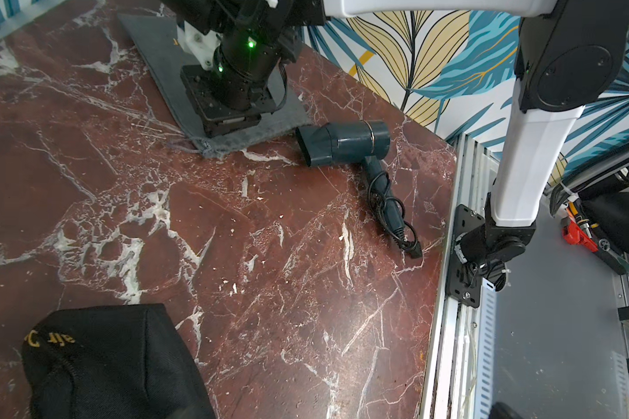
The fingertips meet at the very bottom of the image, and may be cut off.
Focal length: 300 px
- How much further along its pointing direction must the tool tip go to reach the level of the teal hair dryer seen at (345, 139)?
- About 0.442 m along the axis.
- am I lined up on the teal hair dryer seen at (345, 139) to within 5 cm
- Yes
